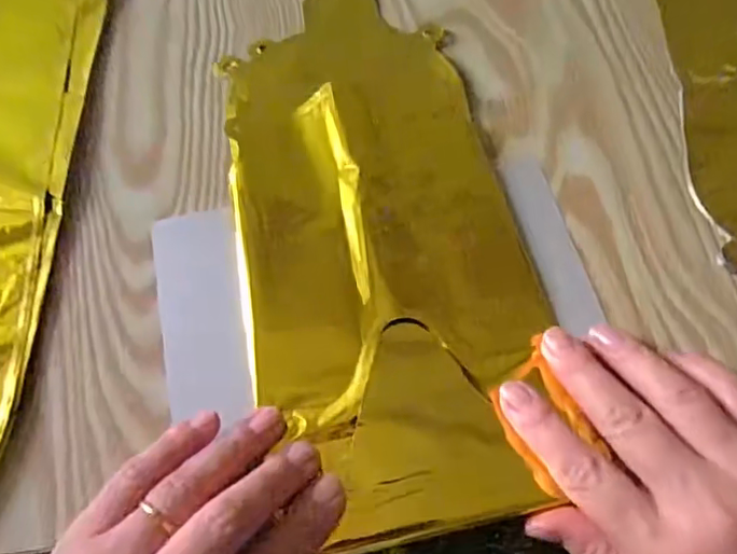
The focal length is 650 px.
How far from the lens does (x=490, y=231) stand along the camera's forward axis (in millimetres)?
309

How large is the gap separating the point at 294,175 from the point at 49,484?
0.558ft

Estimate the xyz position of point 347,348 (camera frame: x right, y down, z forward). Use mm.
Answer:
(-9, 31, 277)

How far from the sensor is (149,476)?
9.13 inches

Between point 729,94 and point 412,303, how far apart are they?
29.9 centimetres

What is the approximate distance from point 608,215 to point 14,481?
0.286 metres

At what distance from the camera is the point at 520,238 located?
307 mm

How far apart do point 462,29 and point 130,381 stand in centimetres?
26.2

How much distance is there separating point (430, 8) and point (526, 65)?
2.70 inches

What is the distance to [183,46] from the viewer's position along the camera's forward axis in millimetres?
366

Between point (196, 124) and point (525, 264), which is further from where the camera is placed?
point (196, 124)

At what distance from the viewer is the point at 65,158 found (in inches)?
12.63

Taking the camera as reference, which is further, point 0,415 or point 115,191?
point 115,191

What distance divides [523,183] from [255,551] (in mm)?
209

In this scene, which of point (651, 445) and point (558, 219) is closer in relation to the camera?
point (651, 445)

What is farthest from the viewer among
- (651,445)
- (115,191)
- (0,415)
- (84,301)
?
(115,191)

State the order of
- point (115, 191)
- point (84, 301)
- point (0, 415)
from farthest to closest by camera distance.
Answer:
point (115, 191), point (84, 301), point (0, 415)

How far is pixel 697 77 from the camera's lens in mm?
447

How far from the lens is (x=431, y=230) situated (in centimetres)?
30.6

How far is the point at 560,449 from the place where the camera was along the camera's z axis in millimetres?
244

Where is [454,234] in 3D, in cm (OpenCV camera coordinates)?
(4.1, -2.0, 30.6)

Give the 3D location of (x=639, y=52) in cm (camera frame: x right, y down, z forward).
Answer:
(15.3, -12.6, 36.8)

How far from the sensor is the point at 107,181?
1.052 feet
